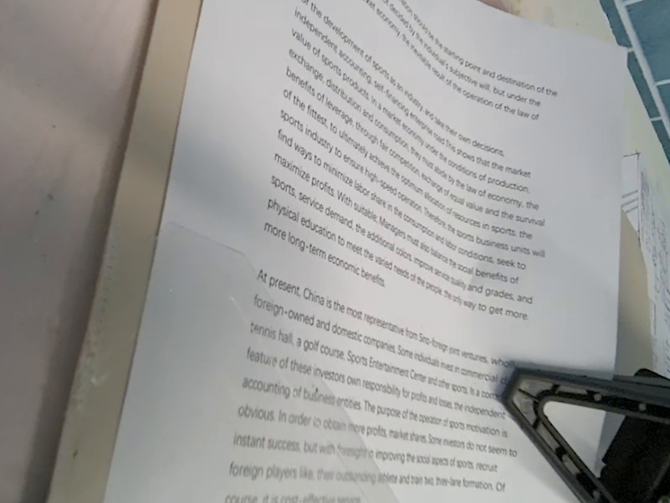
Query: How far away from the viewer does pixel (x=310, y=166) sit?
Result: 169 millimetres
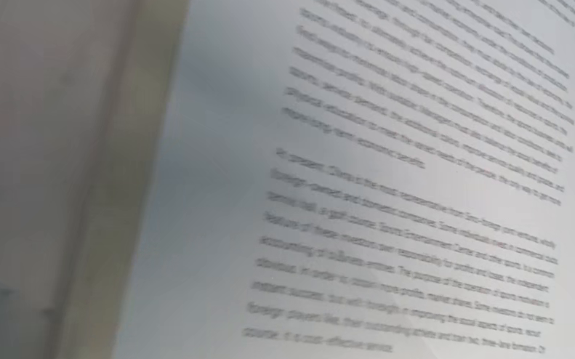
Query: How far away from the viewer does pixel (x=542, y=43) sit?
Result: 214 millimetres
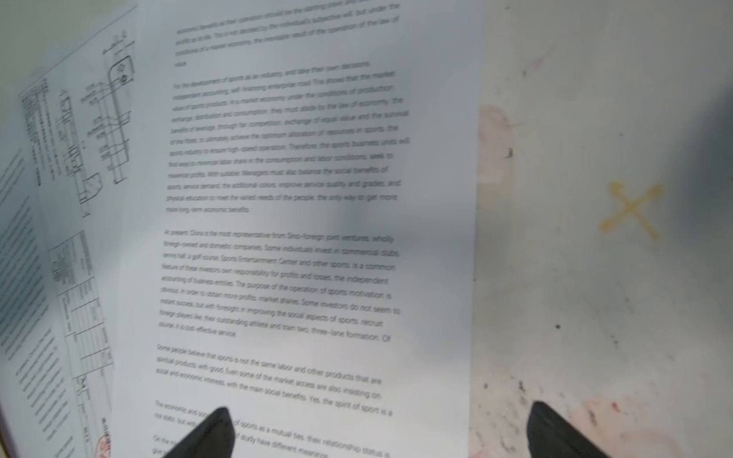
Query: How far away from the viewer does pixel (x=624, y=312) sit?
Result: 114 millimetres
